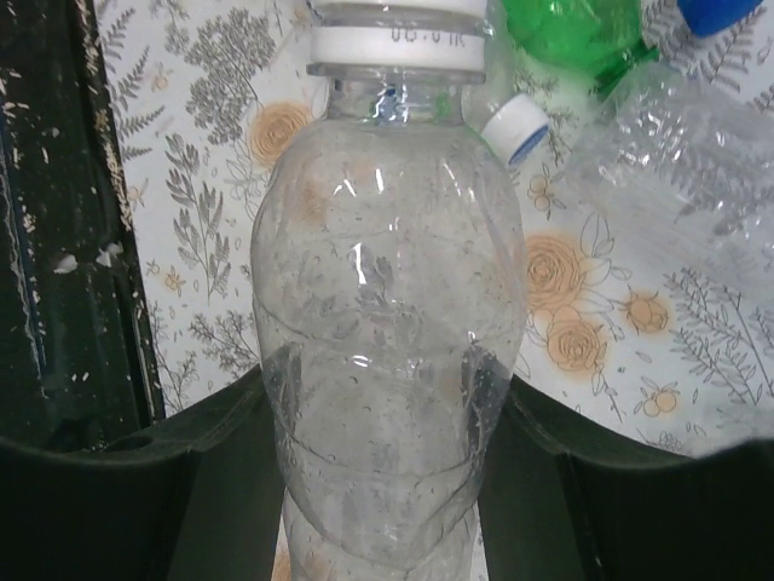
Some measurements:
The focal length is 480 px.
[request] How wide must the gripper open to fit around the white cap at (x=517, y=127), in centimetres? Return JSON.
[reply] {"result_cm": 2.6}
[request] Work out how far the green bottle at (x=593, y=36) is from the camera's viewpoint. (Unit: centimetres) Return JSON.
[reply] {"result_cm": 22.1}
